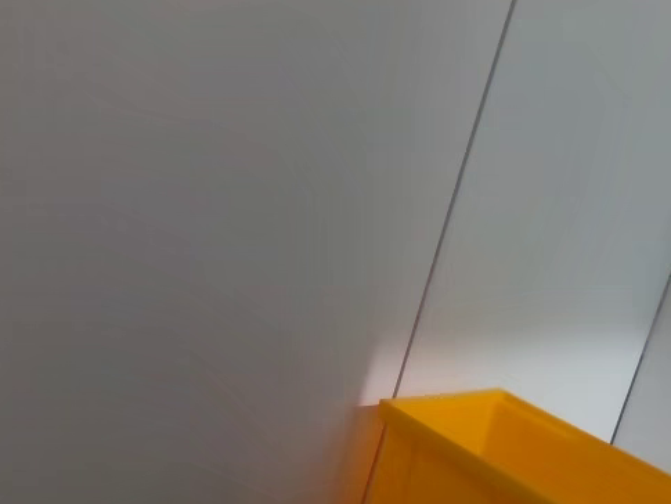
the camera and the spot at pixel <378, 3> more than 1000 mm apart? nope
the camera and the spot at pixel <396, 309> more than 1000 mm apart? nope
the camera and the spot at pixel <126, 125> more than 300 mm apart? yep
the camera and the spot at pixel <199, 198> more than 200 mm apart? yep
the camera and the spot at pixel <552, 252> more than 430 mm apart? yep
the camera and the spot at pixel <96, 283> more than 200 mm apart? yep
